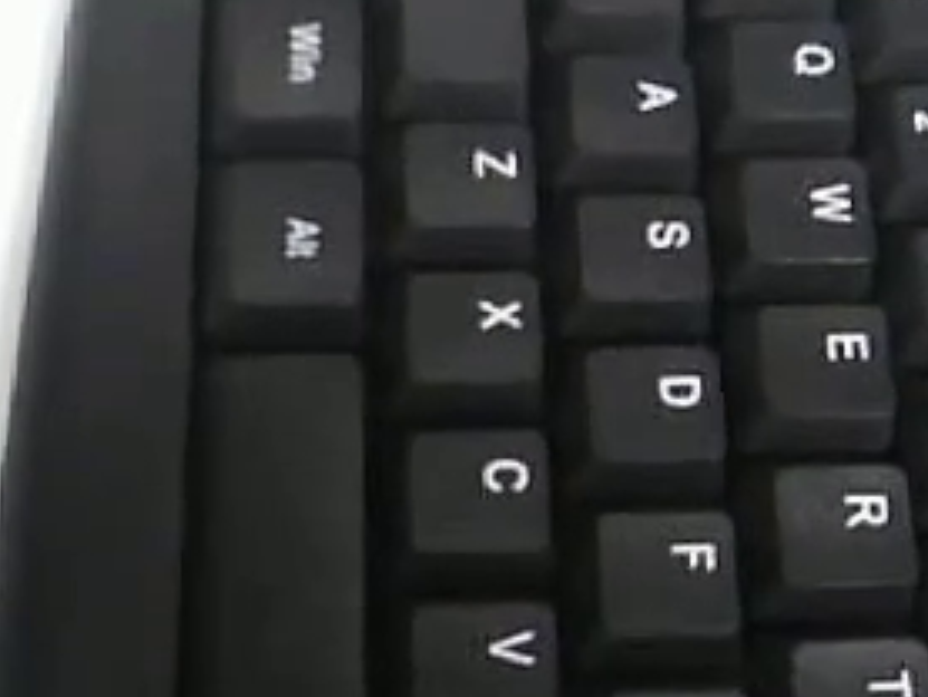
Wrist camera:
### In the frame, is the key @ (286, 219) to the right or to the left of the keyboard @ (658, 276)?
left

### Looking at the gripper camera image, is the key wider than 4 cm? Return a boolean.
false

